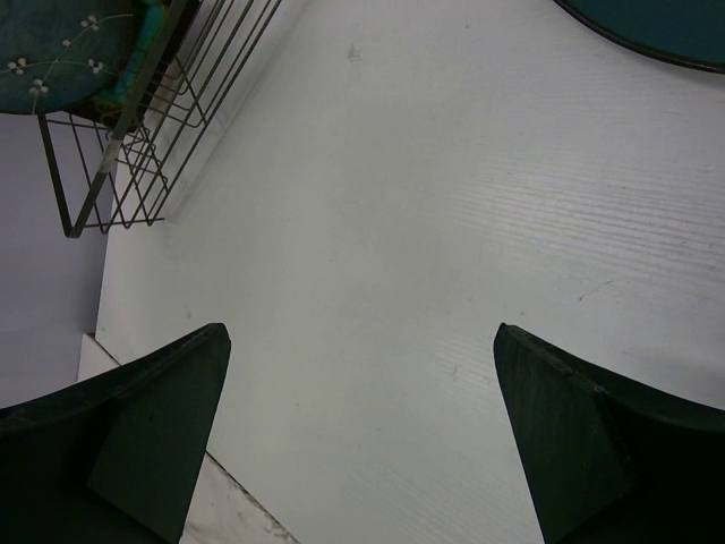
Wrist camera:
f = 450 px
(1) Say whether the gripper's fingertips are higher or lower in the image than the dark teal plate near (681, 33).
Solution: Lower
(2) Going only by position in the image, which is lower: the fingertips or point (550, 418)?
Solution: Point (550, 418)
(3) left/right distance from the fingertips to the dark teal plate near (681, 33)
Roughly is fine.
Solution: Right 157 millimeters
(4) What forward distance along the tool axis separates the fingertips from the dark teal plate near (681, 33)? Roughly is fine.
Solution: 148 millimeters
